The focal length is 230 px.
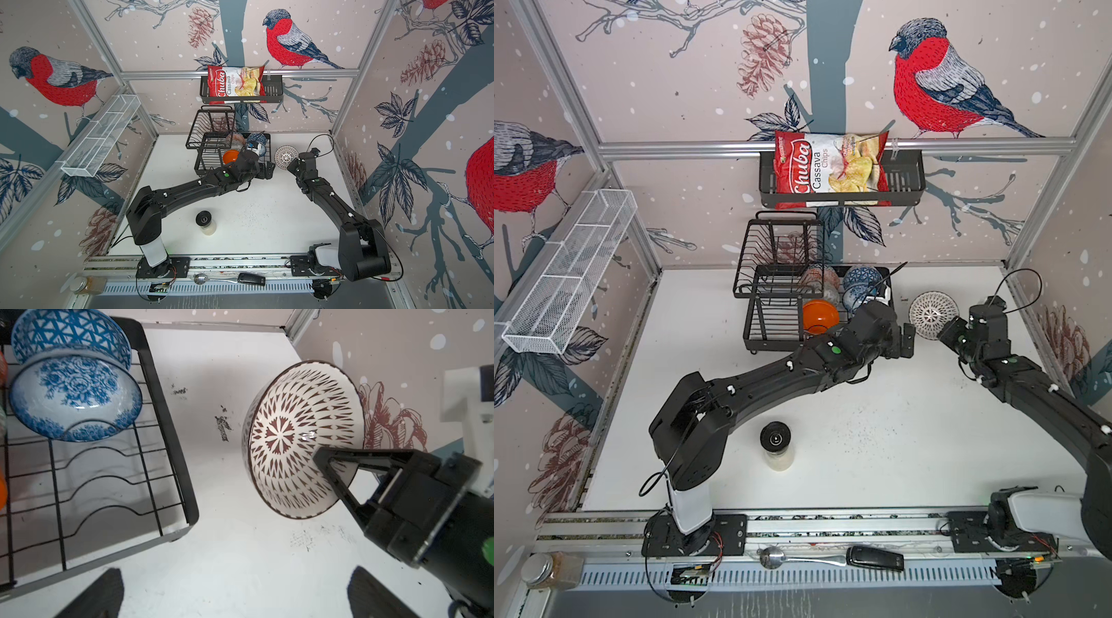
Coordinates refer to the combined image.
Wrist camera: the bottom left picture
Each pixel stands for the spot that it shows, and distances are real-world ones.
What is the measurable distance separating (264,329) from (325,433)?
0.466m

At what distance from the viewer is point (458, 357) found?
398 millimetres

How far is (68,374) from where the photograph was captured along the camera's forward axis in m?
0.249

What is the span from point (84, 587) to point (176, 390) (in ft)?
0.908

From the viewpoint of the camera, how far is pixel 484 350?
37.3 cm

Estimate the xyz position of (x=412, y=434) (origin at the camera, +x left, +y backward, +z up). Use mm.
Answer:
(-334, -488, 58)

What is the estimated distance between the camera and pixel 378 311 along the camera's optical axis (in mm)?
474

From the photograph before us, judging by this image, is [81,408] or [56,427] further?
[81,408]

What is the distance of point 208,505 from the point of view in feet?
1.064

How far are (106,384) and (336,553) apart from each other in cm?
40.0

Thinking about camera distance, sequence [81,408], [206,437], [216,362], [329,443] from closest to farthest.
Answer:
[329,443]
[81,408]
[206,437]
[216,362]

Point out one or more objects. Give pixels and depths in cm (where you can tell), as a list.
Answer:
- dish rack (155, 386)
- white lattice bowl (298, 436): 22.9 cm

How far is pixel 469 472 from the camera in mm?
131

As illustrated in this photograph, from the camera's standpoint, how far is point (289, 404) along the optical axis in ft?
0.696

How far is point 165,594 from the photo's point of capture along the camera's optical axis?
264mm

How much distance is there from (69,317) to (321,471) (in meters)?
0.297

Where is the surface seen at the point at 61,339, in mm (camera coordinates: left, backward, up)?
(198, -228, 123)

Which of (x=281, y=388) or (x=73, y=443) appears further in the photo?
(x=73, y=443)
